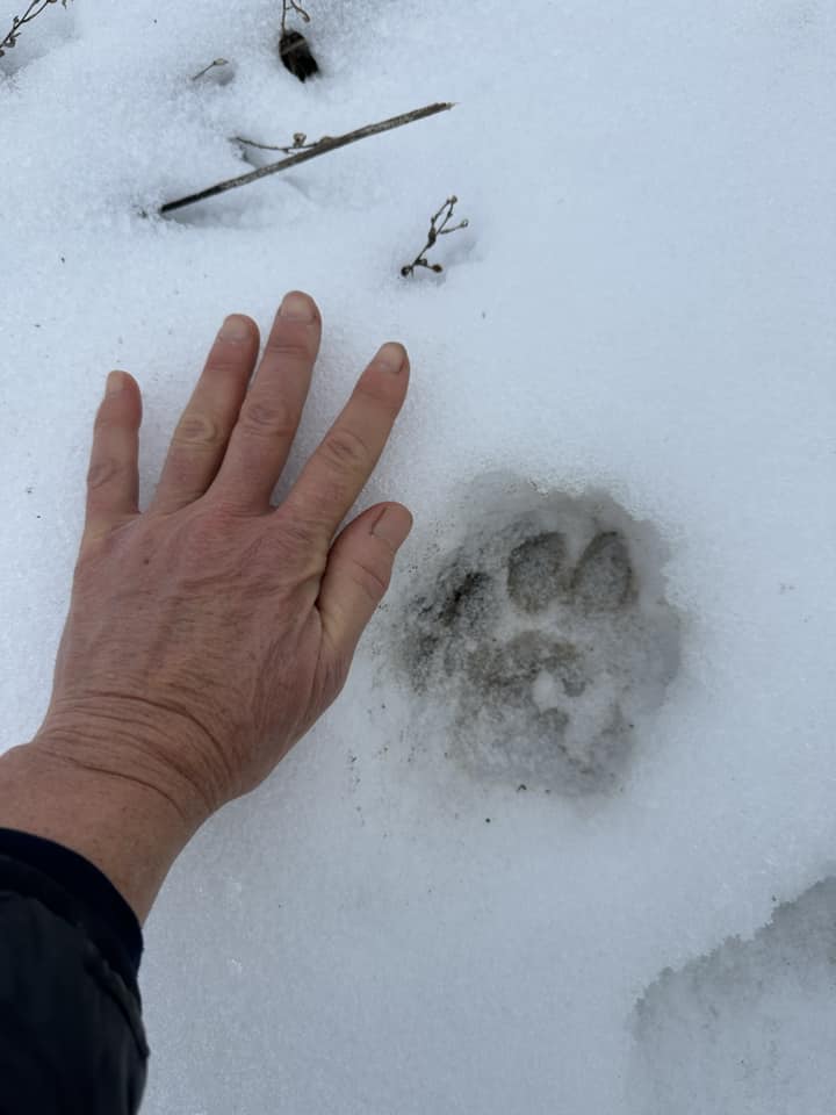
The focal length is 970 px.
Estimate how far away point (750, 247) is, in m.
0.37
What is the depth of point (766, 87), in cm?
37.7
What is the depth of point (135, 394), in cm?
36.2
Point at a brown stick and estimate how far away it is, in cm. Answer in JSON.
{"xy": [308, 155], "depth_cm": 37.3}
